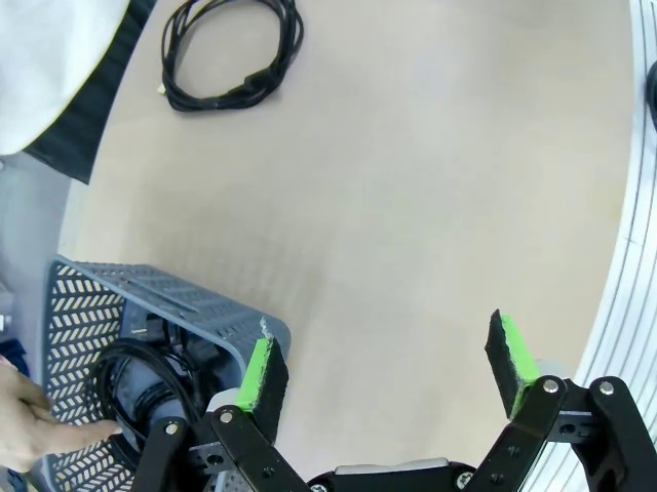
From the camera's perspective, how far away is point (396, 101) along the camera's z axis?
0.329 meters

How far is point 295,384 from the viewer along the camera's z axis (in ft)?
1.144

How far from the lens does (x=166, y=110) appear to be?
0.380 metres

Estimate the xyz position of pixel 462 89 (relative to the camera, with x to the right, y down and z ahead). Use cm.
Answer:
(12.6, -15.4, 31.6)

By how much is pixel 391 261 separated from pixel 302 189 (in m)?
0.107

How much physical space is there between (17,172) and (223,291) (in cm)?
229.8

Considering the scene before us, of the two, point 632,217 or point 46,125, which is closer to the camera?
point 46,125

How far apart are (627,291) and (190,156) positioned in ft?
1.934

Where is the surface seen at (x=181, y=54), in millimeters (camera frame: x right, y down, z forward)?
(-178, -236, 378)

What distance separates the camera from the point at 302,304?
1.139 ft

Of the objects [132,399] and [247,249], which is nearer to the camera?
[247,249]

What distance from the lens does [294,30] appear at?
343 millimetres

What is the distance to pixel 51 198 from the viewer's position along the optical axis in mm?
1586

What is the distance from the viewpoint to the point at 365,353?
1.100 ft

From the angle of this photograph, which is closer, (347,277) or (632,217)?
(347,277)

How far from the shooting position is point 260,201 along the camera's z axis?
13.99 inches

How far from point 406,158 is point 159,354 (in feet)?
0.981

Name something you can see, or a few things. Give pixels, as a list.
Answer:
- grey-blue plastic lattice basket [155, 297]
